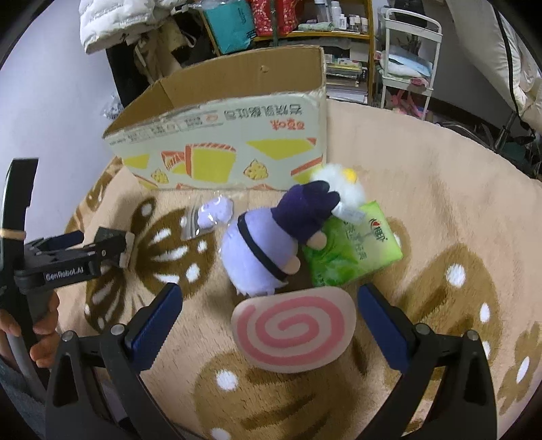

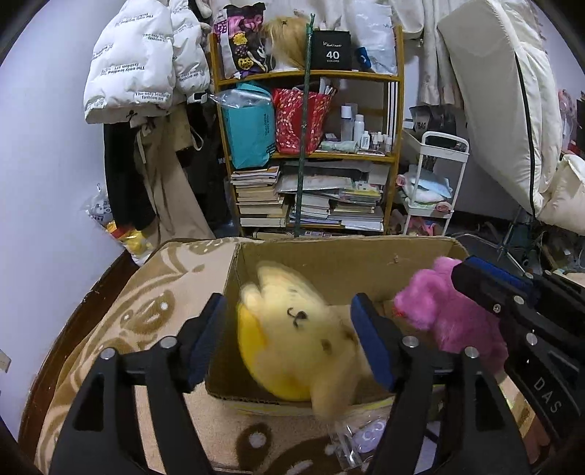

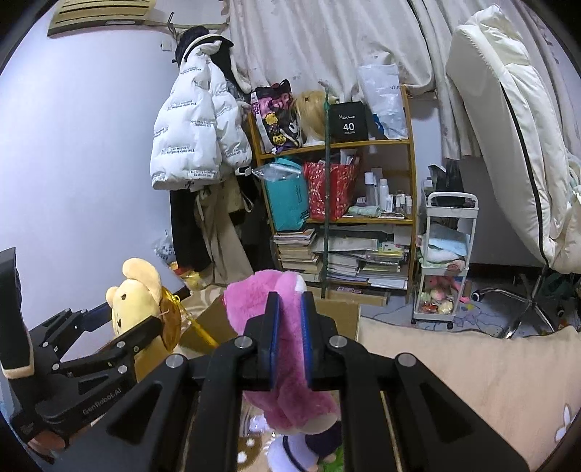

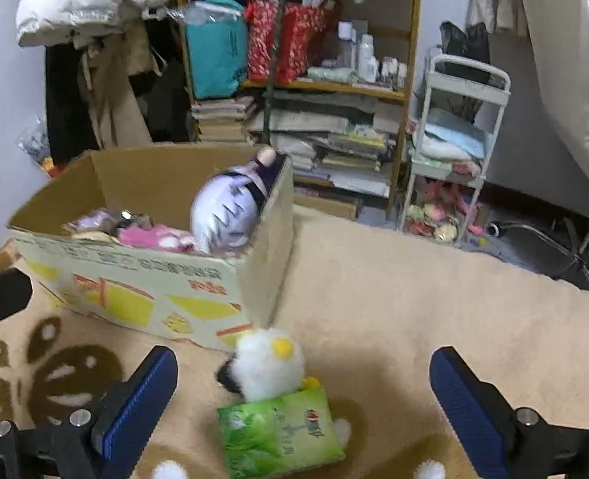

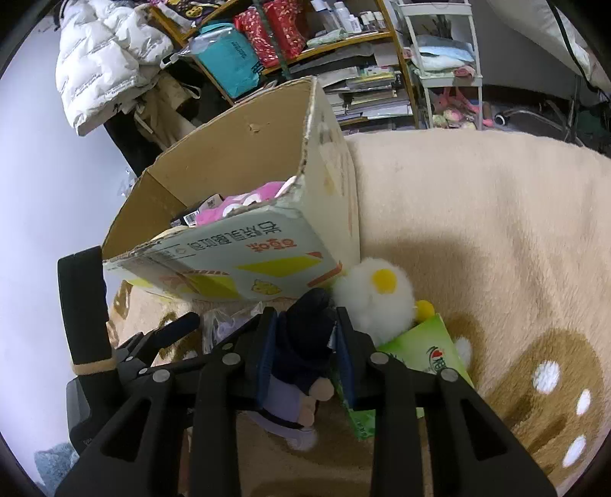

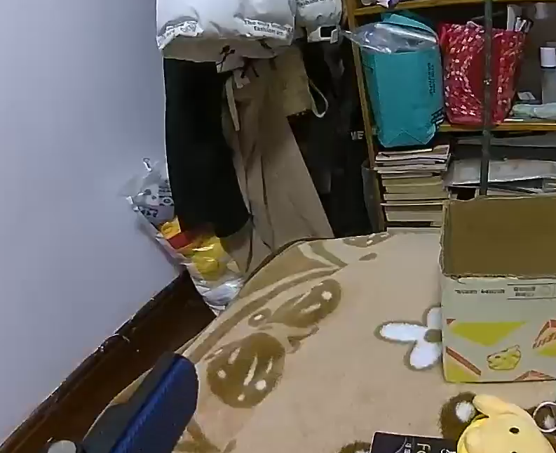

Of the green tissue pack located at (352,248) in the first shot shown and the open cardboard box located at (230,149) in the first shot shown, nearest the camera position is the green tissue pack.
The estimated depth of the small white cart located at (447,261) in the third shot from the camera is 672 millimetres.
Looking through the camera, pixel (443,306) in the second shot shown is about 126 millimetres away.
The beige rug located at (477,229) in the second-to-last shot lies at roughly 150 millimetres from the camera.
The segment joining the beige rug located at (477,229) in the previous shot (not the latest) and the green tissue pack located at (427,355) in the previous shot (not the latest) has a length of 112 millimetres.
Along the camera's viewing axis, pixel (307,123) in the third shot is 885 millimetres out.
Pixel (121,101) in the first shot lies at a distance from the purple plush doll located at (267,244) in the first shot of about 1125 millimetres.
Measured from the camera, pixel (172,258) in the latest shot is 1352 millimetres away.
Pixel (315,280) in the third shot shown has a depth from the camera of 1130 millimetres.
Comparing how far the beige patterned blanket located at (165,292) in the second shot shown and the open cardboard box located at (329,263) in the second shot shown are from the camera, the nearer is the open cardboard box.
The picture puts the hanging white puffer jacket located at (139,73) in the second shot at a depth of 381 millimetres.
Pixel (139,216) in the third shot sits 1041 millimetres from the camera.
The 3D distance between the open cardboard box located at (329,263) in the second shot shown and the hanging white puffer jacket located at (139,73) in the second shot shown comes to 667 millimetres.
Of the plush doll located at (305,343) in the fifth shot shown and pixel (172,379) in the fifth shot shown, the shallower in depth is pixel (172,379) in the fifth shot shown.
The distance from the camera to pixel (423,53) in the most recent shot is 902 millimetres.
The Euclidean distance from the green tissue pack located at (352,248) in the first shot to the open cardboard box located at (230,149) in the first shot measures 130 millimetres.
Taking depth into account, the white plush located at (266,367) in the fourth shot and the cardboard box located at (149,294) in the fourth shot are 97 millimetres apart.
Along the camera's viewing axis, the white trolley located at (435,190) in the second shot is 691 millimetres out.
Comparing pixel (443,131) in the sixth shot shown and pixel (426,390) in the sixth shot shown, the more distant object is pixel (443,131) in the sixth shot shown.
